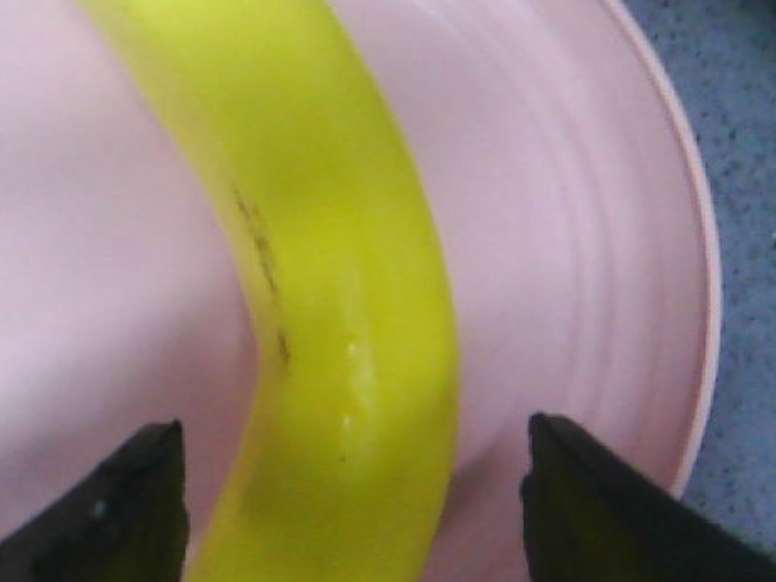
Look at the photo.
Prompt: Could you tell me how far to the left or right the plate at (31, 300) is from the fingers? (in millimeters) Tell me briefly.
Response: About 66 mm left, I think.

Prompt: Could you tell me how far to the left or right the banana at (217, 22) is from the fingers? (in millimeters) Tell me briefly.
Response: About 22 mm left, I think.

Prompt: Quick check: fingertips to the banana at (217, 22), along the approach axis, how far? (in millimeters) Answer in a sentence.
Response: I'd say 45 mm.

Prompt: how far ahead of the gripper tips is the plate at (31, 300) along its axis
(in millimeters) Tell me briefly.
Response: 63 mm in the pointing direction.

Prompt: Vertically, in the gripper's view, how far is the banana at (217, 22) from the jaws' center line? (in millimeters) Tell me briefly.
Response: Around 64 mm up, I think.

